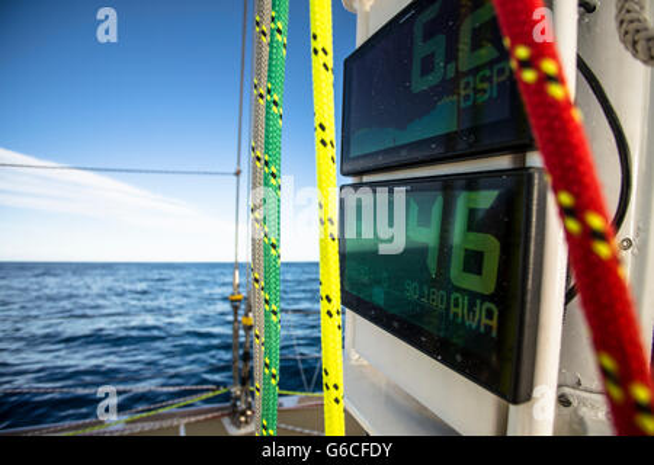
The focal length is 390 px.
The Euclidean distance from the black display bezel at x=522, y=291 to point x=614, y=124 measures 6.5 inches.
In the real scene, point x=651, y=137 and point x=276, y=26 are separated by 12.8 inches, point to point.
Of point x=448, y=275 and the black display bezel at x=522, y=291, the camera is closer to the black display bezel at x=522, y=291.
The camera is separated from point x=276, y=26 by 14.1 inches.
